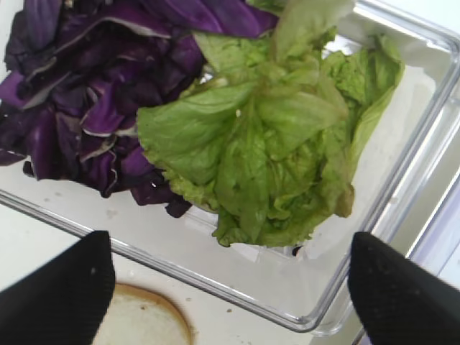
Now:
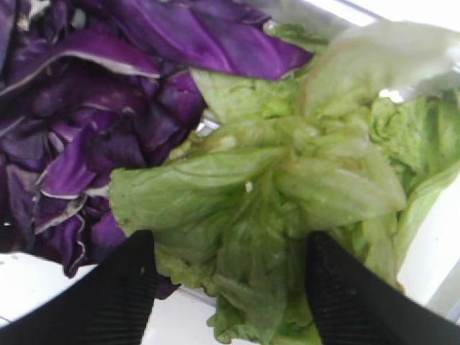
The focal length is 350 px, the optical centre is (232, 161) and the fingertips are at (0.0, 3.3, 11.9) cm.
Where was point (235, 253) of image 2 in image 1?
[229, 166]
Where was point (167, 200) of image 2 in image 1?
[179, 125]
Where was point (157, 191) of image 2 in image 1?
[171, 119]
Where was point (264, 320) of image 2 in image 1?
[252, 219]
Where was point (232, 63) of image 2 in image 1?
[223, 26]
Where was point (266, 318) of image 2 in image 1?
[253, 217]
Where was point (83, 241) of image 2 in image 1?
[116, 169]
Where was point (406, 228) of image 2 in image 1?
[355, 145]
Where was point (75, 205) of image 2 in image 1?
[107, 143]
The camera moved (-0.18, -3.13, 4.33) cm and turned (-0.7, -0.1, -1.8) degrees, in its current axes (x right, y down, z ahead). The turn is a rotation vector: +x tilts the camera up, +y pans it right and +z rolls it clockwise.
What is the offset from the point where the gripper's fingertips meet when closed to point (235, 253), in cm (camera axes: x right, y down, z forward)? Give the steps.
Same point in image 1: (229, 166)
Lens distortion: small
With the camera's turn undone = (229, 166) rotated by (0.7, 0.1, 1.8) degrees = (230, 162)
Parallax in y = 162 − 253 = -91 px
Pixels from centre = 162 − 161 = 1 px
Depth = (focal length × move down − pixels from centre × move ahead) ÷ parallax = (350 × (-3.13) − 1 × 4.33) ÷ (-91) = (-1095.5 − 4.33) ÷ (-91) = -1099.83 ÷ (-91) = 12.1 cm
Right of the camera = (x − centre x) × depth ÷ focal length = (235 − 232) × 12.1 ÷ 350 = 0.1 cm
Down from the camera = (y − centre y) × depth ÷ focal length = (253 − 161) × 12.1 ÷ 350 = 3.2 cm
From the fingertips = (right, down, depth) − fingertips = (0.1, 3.2, 12.1) − (0.0, 3.3, 11.9) = (0.1, -0.1, 0.2) cm
Would closing now pinch that exact spot? yes
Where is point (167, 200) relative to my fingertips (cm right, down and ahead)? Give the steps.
Same point in image 1: (179, 125)
Lens distortion: small
With the camera's turn undone = (179, 125) rotated by (0.7, 0.1, 1.8) degrees = (181, 119)
Parallax in y = 119 − 200 = -81 px
Pixels from centre = 119 − 161 = -42 px
Depth = (focal length × move down − pixels from centre × move ahead) ÷ parallax = (350 × (-3.13) − (-42) × 4.33) ÷ (-81) = (-1095.5 − (-181.86)) ÷ (-81) = -913.64 ÷ (-81) = 11.3 cm
Right of the camera = (x − centre x) × depth ÷ focal length = (167 − 232) × 11.3 ÷ 350 = -2.1 cm
Down from the camera = (y − centre y) × depth ÷ focal length = (200 − 161) × 11.3 ÷ 350 = 1.3 cm
From the fingertips = (right, down, depth) − fingertips = (-2.1, 1.3, 11.3) − (0.0, 3.3, 11.9) = (-2.1, -2.0, -0.6) cm
Would closing now pinch that exact spot? no
